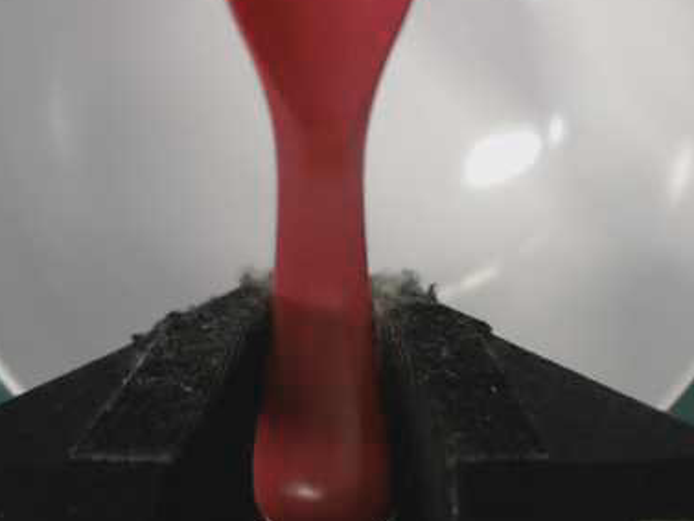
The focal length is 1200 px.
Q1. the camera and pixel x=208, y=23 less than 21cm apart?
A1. No.

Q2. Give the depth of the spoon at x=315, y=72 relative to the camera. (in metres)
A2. 0.175m.

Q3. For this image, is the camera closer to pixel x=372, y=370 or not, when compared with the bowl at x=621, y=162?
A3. Yes.

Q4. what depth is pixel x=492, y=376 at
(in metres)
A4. 0.108m.

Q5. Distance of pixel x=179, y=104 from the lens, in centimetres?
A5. 26.5cm.

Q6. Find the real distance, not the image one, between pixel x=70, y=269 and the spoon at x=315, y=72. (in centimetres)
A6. 8.9cm.

